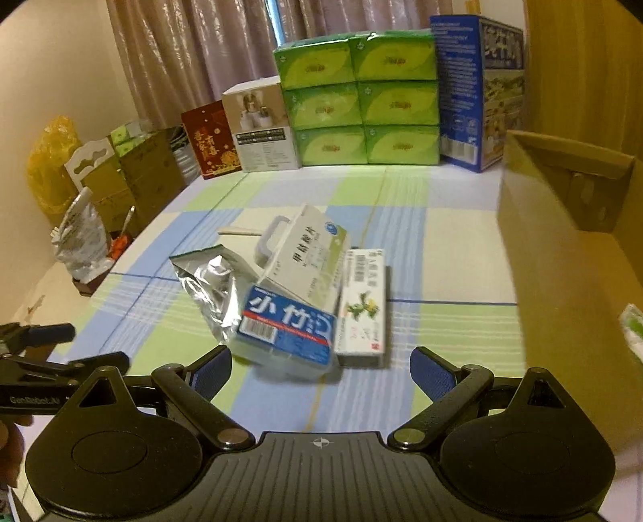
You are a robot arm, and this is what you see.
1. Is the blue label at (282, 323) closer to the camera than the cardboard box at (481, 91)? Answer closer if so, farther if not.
closer
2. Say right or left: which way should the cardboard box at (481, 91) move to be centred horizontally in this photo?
left
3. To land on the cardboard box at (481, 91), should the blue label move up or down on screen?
up
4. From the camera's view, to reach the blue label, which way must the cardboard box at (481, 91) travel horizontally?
left
